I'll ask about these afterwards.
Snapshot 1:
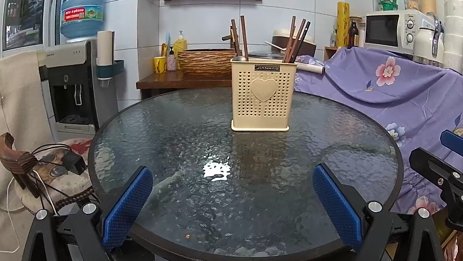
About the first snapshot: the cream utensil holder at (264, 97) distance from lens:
42.4 centimetres
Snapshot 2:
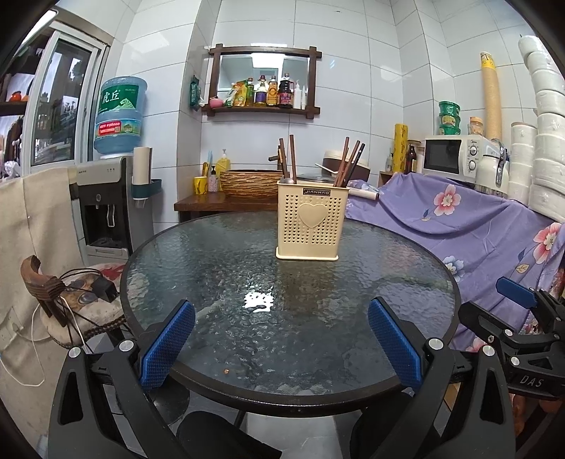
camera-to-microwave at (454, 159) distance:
79.3 centimetres
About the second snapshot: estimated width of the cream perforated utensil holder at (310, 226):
13.0 centimetres
